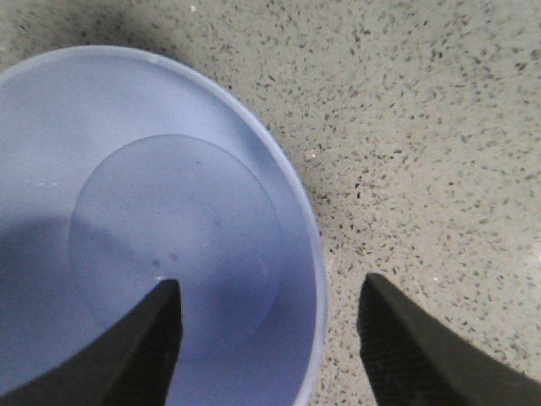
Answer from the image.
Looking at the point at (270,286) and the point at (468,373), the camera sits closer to the point at (468,373).
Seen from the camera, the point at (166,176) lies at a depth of 19 cm.
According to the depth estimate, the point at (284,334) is 16 cm from the camera.
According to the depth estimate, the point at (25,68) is 14 cm from the camera.
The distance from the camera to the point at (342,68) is 18 cm.
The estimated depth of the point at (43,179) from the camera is 18 cm.
